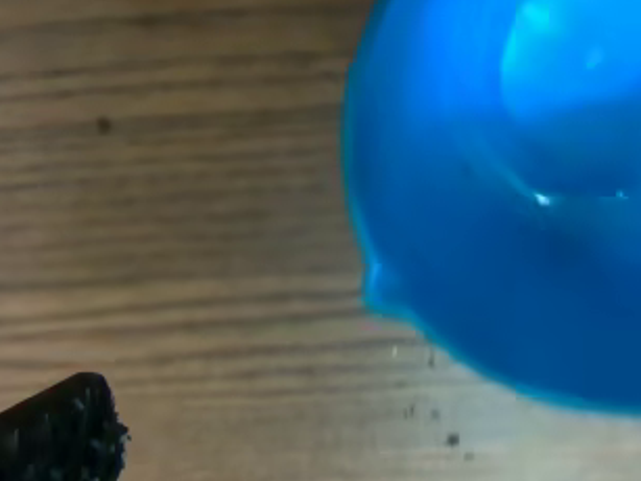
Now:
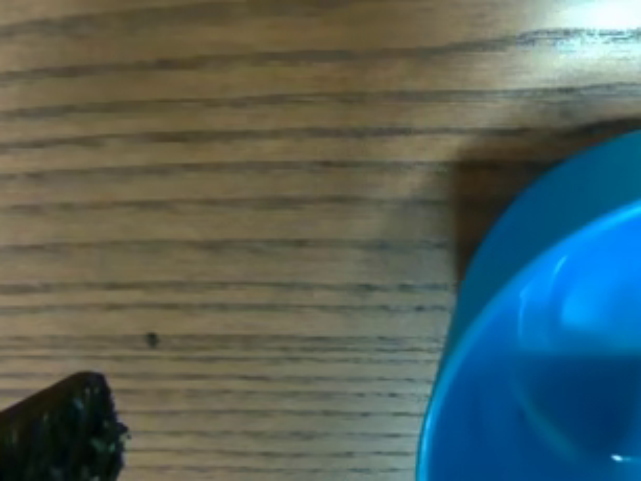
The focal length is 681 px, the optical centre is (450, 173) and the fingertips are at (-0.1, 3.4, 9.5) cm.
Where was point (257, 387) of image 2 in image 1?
[212, 167]
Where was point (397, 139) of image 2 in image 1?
out of view
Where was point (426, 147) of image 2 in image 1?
out of view
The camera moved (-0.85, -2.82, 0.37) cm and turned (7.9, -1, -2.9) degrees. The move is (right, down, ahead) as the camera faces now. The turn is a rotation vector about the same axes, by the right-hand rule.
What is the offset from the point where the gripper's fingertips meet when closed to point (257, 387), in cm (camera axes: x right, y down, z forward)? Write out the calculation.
In image 1: (212, 167)
Lens distortion: small
Without the rotation = (212, 167) rotated by (-7.9, 1, 2.9) degrees = (222, 249)
Disparity in y = 249 - 387 = -138 px
Pixels from centre = 249 - 173 = 76 px
Depth = (focal length * move down - pixels from centre * move ahead) / disparity = (681 * (-2.82) - 76 * 0.37) / (-138) = (-1920.42 - 28.12) / (-138) = -1948.54 / (-138) = 14.1 cm
Right of the camera = (x - centre x) * depth / focal length = (257 - 450) * 14.1 / 681 = -4.0 cm
Down from the camera = (y - centre y) * depth / focal length = (387 - 173) * 14.1 / 681 = 4.4 cm
Offset = (right, down, depth) - fingertips = (-4.0, 4.4, 14.1) - (-0.1, 3.4, 9.5) = (-3.9, 1.0, 4.6) cm
Between the fingers? no
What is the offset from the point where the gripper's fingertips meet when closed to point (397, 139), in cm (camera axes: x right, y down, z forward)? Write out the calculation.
In image 1: out of view, so can't triangulate
Estimated depth: about 12.3 cm
Right of the camera = (x - centre x) * depth / focal length = (397 - 450) * 12.3 / 681 = -1.0 cm
Down from the camera = (y - centre y) * depth / focal length = (139 - 173) * 12.3 / 681 = -0.6 cm
Offset = (right, down, depth) - fingertips = (-1.0, -0.6, 12.3) - (-0.1, 3.4, 9.5) = (-0.9, -4.0, 2.8) cm
Between the fingers? no
